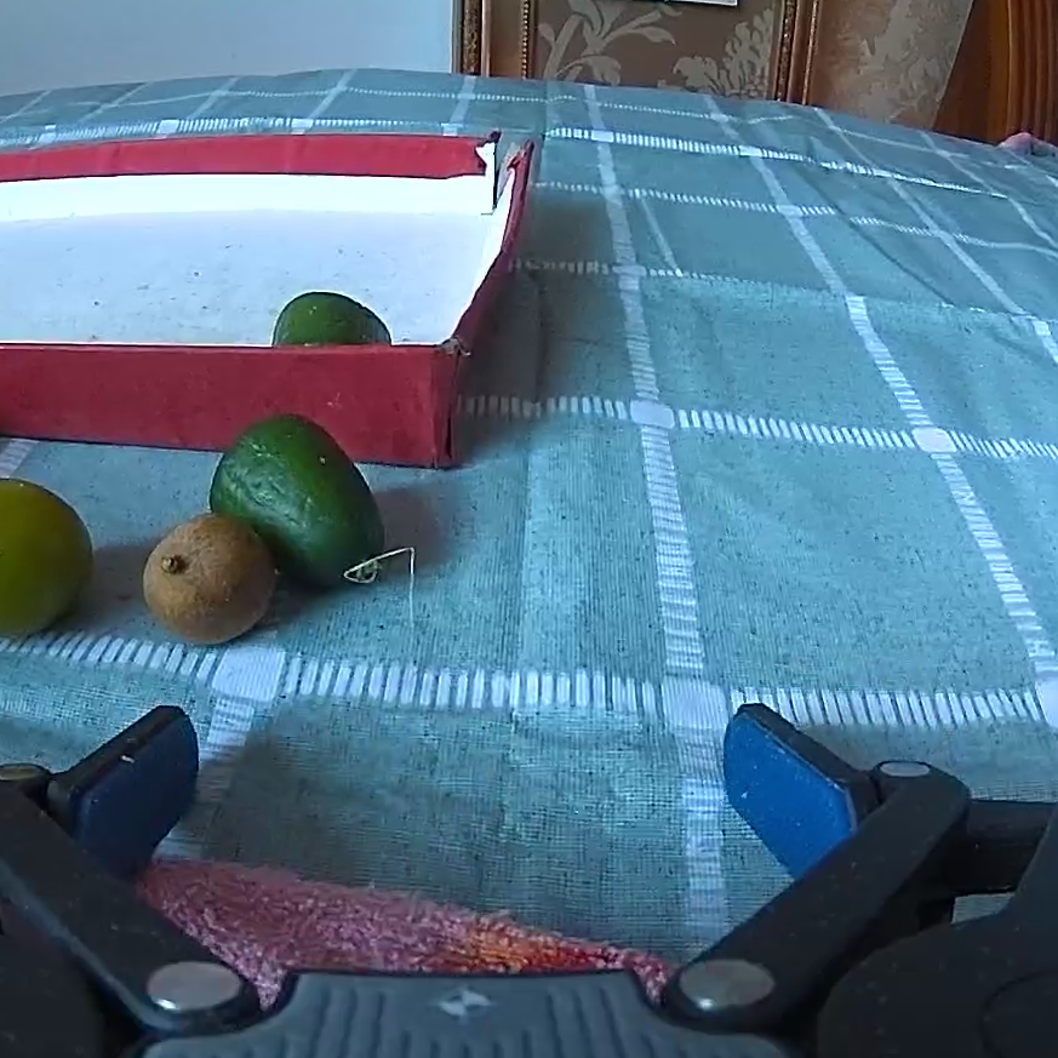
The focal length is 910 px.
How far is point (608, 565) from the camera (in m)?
0.205
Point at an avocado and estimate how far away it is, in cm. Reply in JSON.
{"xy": [320, 315], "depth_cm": 23.5}
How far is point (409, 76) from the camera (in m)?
0.638
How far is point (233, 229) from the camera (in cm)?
36.2
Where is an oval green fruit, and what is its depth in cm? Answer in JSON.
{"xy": [286, 479], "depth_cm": 18.9}
